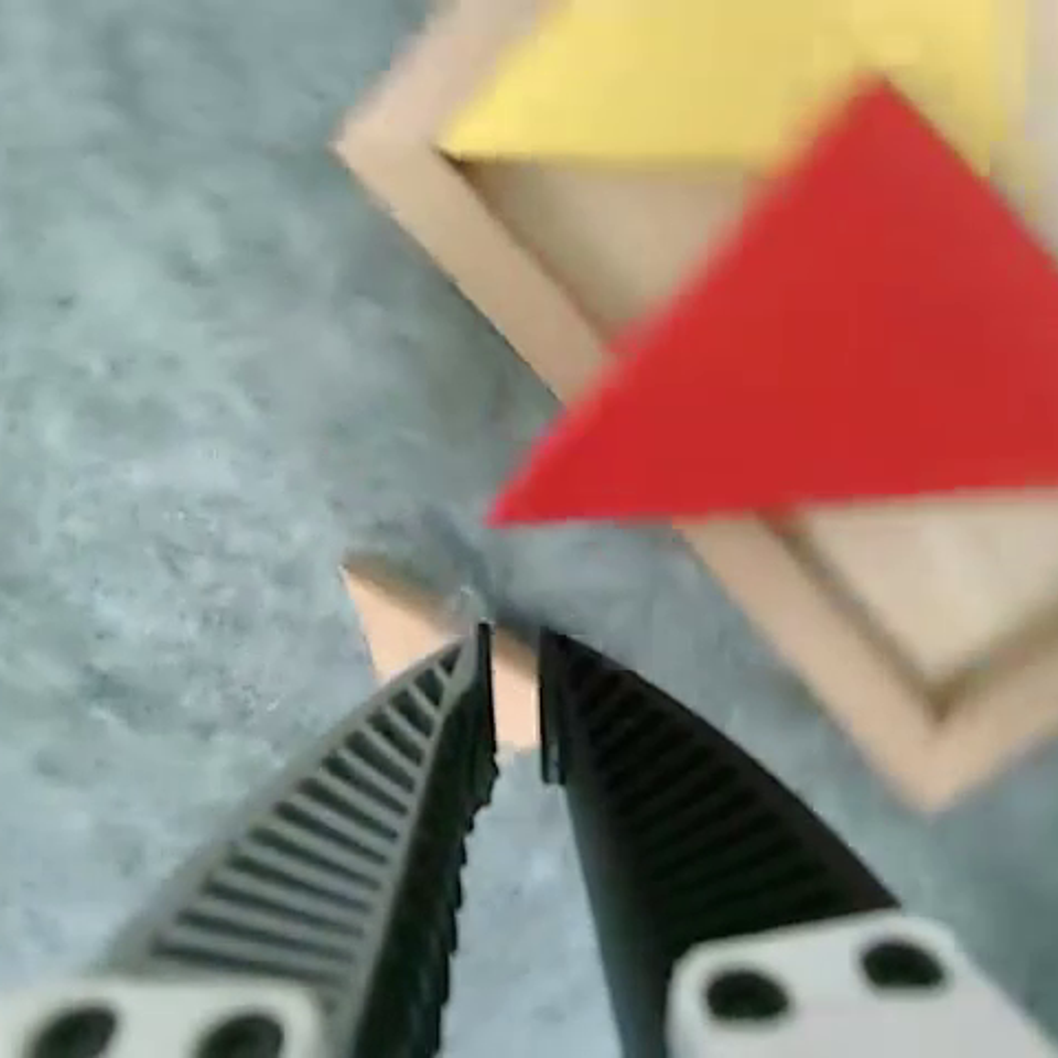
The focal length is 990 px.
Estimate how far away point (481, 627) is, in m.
0.125
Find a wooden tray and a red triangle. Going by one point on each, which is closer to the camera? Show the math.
Wooden tray: at (957, 629), depth ~ 14.3 cm
Red triangle: at (882, 340), depth ~ 12.2 cm
Compare the depths: 12.2 < 14.3
Closer to the camera: red triangle
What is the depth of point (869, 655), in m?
0.140
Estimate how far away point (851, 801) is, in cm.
15.4
